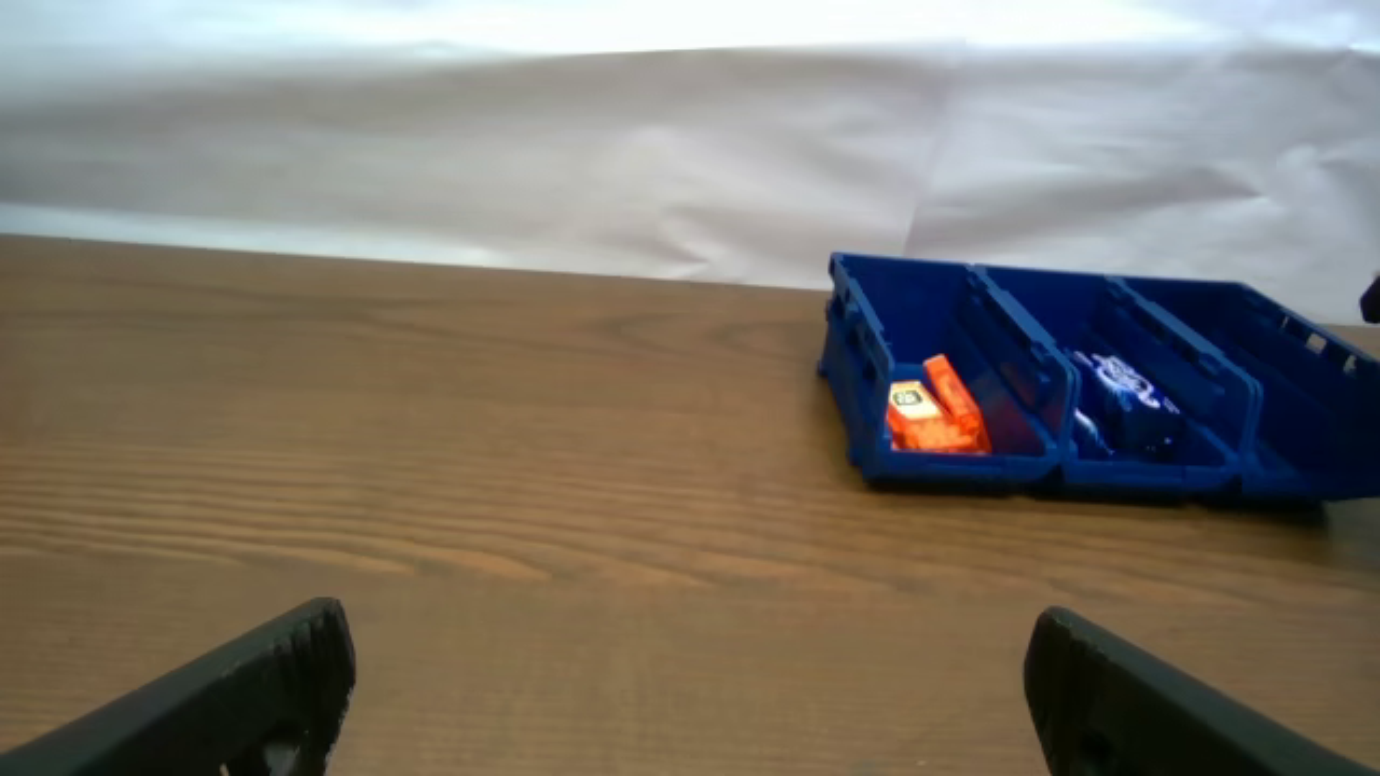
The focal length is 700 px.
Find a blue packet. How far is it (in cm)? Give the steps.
Location: (1128, 408)
Edge pixels: (1095, 429), (1146, 379)
Apparent size = √((1146 - 1095)² + (429 - 379)²) = 71 px
Physical size ≈ 4.3 cm
Distance = focal length × physical size / apparent size = 700 × 4.3 / 71 = 42.4 cm
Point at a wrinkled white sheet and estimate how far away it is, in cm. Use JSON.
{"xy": [712, 139], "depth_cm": 55.7}
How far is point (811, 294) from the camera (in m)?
0.620
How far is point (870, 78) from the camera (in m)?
0.530
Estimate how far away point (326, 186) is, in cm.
58.8
